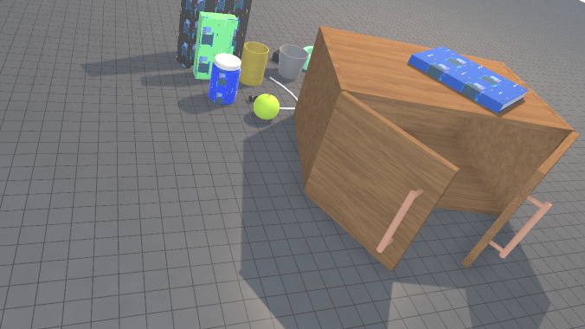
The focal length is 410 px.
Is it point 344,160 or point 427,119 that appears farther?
point 427,119

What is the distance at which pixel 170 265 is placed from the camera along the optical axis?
659 mm

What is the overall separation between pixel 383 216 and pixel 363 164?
3.80 inches

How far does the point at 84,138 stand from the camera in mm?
831

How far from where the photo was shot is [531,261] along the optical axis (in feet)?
2.926

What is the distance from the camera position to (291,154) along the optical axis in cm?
96.7

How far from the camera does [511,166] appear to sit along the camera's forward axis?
0.970 metres

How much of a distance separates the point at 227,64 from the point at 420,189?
0.561 m

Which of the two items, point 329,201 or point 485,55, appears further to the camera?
point 485,55

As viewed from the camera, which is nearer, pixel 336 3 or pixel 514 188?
pixel 514 188

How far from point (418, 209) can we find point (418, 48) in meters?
0.482

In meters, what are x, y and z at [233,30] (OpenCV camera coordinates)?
(-0.157, -0.353, 1.068)

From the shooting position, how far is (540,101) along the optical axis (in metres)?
0.914

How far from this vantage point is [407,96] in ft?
2.537

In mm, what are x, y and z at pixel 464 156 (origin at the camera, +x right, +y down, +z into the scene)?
(460, -23, 1133)

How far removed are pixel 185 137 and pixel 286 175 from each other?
0.245 meters

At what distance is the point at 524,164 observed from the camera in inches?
36.76

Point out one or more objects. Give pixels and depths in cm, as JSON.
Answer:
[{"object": "jar", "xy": [224, 79], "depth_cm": 100.4}, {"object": "mug", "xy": [253, 63], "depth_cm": 112.5}, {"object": "cup", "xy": [292, 64], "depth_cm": 121.8}]
